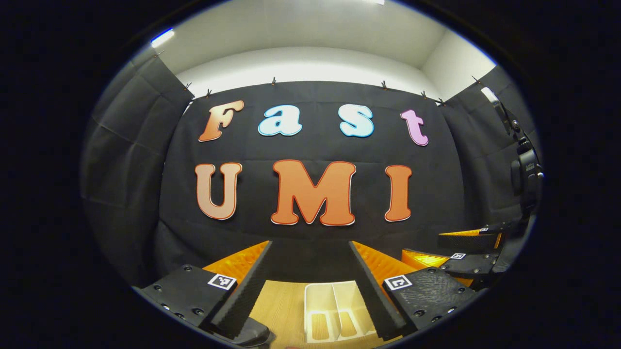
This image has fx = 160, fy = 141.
**Question:** how far away is pixel (x=422, y=220) from the camera in this shot
A. 46.5 inches B. 23.2 inches C. 11.6 inches D. 93.1 inches
**Answer:** B. 23.2 inches

**Question:** how far away is pixel (x=422, y=199) from the camera in this shot
A. 10.6 inches B. 24.2 inches C. 7.1 inches D. 16.0 inches
**Answer:** B. 24.2 inches

**Question:** how far away is pixel (x=338, y=136) from the camera in this shot
A. 97.0 inches B. 28.7 inches C. 52.7 inches
**Answer:** B. 28.7 inches

**Question:** how far away is pixel (x=269, y=174) from the camera in this shot
A. 58.7 inches B. 26.9 inches
**Answer:** B. 26.9 inches

